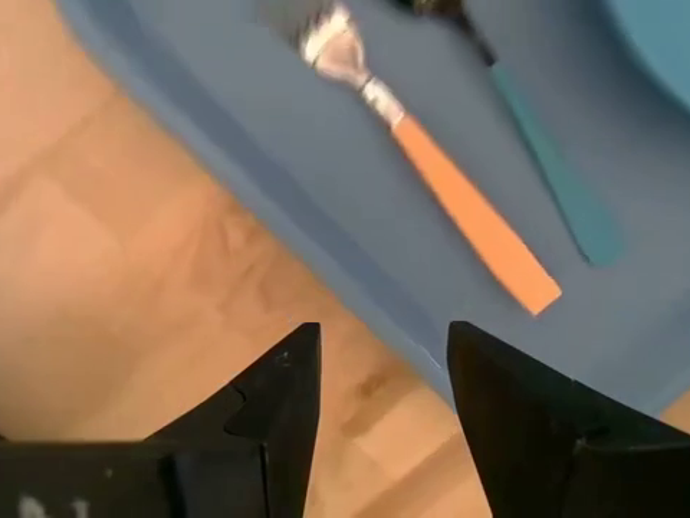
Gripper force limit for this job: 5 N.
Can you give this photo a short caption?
Gripper above utensils on a tray
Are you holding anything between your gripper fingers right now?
No, there is nothing between the gripper fingers.
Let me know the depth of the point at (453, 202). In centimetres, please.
20.9 centimetres
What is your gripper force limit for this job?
5 N
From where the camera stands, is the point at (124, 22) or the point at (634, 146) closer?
the point at (124, 22)
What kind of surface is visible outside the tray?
A tan, wood-like surface
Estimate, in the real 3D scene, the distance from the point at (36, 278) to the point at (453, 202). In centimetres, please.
19.0 centimetres
